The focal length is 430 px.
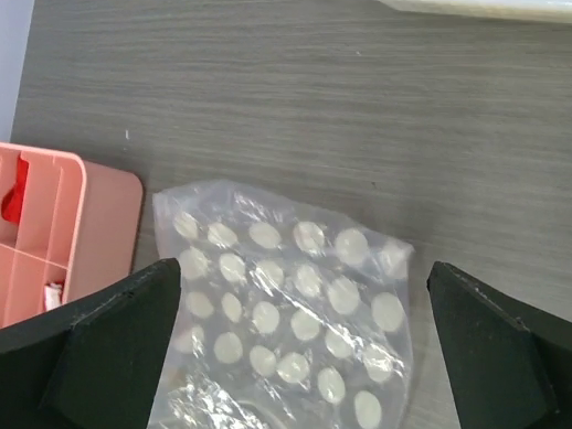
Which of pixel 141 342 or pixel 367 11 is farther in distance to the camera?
pixel 367 11

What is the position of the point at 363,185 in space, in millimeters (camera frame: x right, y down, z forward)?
(68, -25, 372)

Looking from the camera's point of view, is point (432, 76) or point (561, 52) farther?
point (432, 76)

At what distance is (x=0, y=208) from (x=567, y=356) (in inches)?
23.69

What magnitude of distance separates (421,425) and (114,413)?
30.1cm

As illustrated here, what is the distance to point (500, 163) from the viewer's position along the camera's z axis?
1.044 feet

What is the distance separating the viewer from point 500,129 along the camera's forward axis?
320mm

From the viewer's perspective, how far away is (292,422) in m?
0.392

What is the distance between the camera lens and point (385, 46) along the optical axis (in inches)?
14.56

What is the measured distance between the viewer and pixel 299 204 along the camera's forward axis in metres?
0.402

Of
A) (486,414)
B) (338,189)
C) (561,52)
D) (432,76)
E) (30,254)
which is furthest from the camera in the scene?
(30,254)

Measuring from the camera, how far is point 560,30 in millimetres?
303

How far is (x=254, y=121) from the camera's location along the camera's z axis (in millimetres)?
433

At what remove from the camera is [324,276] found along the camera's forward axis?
1.263ft

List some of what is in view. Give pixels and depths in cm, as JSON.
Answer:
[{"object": "bag", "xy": [287, 299], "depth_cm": 40.2}]

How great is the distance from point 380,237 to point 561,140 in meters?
0.153

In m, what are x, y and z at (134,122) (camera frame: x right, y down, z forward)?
(-0.177, -0.107, 0.518)

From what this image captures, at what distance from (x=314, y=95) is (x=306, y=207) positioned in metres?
0.105
